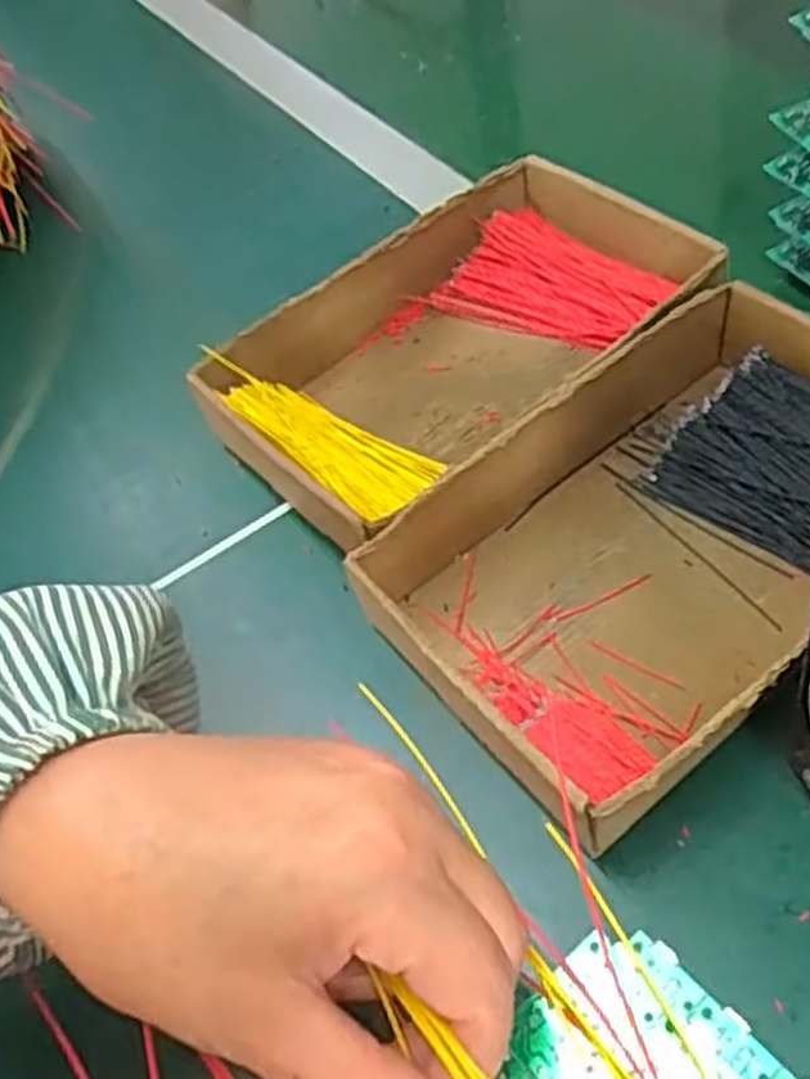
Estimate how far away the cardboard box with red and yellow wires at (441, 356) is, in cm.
48.0
